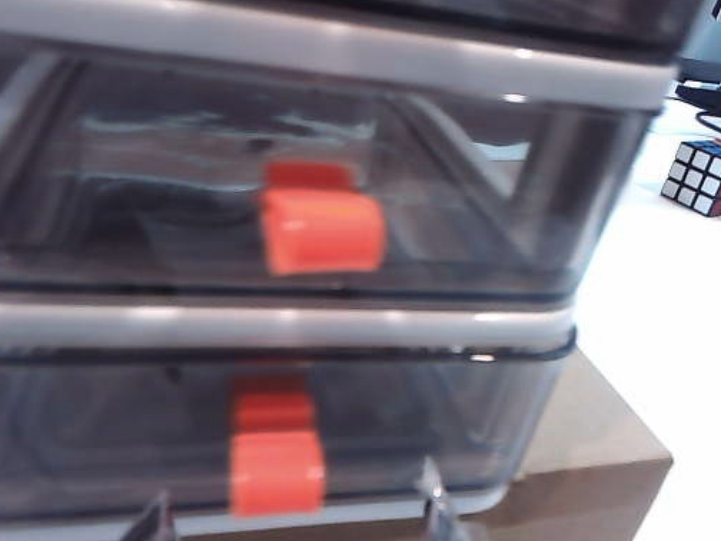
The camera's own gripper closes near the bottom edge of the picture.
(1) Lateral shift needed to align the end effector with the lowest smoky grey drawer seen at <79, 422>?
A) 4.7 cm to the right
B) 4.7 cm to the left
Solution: B
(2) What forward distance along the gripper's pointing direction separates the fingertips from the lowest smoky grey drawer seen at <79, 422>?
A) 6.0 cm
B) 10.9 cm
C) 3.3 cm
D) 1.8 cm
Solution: C
